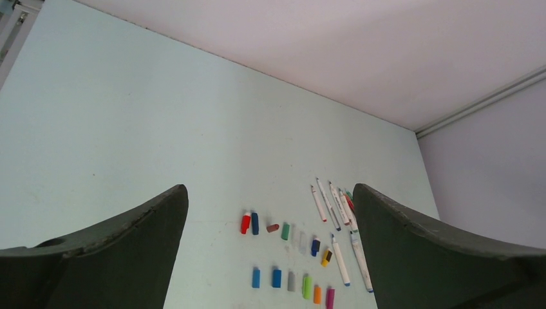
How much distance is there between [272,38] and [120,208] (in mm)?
466

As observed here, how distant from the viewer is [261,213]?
0.56 m

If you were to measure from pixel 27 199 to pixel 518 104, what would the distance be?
1167 mm

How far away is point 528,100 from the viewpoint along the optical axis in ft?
2.60

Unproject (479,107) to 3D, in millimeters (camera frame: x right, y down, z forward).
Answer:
(660, -153, 886)

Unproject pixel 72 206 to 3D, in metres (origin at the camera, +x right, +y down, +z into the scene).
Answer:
(-0.296, 0.075, 0.400)

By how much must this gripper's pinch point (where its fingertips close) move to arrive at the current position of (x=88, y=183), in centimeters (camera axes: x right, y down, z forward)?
(-28.5, 2.6, 27.3)

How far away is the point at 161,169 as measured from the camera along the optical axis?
1.605 feet

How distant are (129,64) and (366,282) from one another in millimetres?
684

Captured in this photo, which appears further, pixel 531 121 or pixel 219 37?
pixel 531 121

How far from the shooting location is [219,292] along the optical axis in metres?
0.46

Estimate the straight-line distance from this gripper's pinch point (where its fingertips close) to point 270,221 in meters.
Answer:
0.43

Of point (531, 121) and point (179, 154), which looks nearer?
point (179, 154)

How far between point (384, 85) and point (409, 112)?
0.20 metres

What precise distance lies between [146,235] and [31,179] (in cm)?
41.6

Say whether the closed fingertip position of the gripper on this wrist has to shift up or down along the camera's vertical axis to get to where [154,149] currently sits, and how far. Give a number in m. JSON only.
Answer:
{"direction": "up", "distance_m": 0.029}

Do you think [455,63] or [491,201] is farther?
[491,201]

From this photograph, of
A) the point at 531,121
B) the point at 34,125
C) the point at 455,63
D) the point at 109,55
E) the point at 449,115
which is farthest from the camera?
the point at 449,115

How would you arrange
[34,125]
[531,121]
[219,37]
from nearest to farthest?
[34,125], [219,37], [531,121]

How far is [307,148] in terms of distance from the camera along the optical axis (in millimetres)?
700

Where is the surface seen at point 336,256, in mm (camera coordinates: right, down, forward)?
(136, 225, 612)

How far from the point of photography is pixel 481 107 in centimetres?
88.4

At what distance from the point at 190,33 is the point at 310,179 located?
0.43m

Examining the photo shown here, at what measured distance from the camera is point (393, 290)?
0.323 feet

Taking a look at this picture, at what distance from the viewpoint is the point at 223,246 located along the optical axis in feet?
1.62

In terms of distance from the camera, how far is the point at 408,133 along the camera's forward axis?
1.00 m

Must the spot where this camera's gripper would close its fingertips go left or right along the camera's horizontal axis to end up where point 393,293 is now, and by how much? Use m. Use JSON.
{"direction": "right", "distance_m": 0.045}
